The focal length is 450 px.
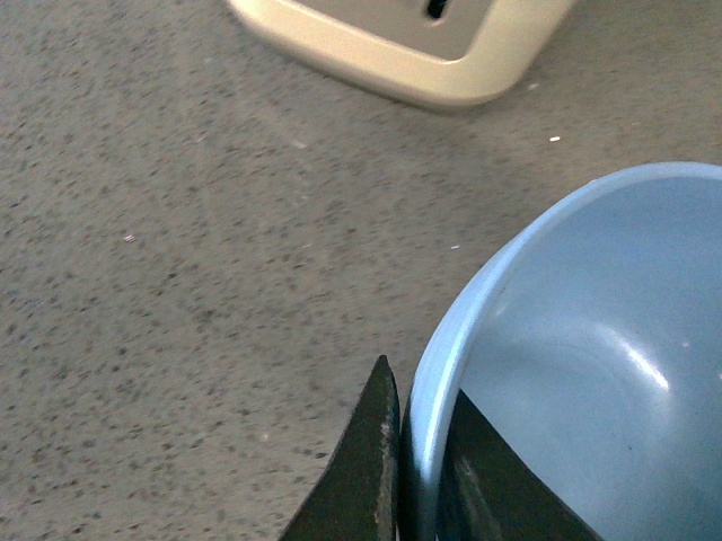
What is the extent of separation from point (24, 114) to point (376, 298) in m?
0.16

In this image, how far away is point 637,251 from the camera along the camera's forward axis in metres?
0.12

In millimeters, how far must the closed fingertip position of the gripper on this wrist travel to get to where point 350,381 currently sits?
75

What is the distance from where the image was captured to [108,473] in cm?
14.8

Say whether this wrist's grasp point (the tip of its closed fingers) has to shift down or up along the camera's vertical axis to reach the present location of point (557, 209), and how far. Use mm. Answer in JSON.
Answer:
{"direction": "up", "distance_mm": 34}

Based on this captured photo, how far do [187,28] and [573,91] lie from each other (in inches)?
7.97

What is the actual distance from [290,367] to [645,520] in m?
0.12

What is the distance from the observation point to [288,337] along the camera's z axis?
174 mm

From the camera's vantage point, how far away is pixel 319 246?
0.617 ft

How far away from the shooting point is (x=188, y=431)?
0.514ft

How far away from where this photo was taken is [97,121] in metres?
0.19

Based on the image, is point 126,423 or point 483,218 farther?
point 483,218

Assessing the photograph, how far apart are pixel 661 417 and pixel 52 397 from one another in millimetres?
199

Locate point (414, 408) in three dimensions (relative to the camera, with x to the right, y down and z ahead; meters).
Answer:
(0.009, 0.023, 0.078)

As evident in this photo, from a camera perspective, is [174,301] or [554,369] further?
[174,301]

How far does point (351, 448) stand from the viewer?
70 millimetres

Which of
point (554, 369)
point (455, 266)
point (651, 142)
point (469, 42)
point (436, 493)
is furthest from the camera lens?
point (651, 142)

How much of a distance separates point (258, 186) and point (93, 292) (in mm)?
76

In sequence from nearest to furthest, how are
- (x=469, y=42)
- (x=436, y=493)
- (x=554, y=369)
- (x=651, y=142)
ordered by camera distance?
(x=436, y=493) → (x=554, y=369) → (x=469, y=42) → (x=651, y=142)

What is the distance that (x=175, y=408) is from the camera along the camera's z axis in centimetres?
15.8

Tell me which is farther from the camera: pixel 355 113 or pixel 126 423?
pixel 355 113

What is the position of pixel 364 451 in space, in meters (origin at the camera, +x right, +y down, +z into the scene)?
(0.001, 0.027, 0.069)

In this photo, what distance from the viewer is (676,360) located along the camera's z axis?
5.43 inches

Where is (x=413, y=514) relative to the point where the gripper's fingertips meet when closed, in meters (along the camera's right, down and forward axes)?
(0.000, 0.017, -0.030)

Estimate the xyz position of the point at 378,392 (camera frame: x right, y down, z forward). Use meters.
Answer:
(0.003, 0.021, 0.084)

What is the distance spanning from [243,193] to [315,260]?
0.04 m

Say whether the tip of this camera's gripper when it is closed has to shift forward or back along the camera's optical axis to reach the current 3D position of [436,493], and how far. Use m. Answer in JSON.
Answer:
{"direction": "back", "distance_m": 0.031}
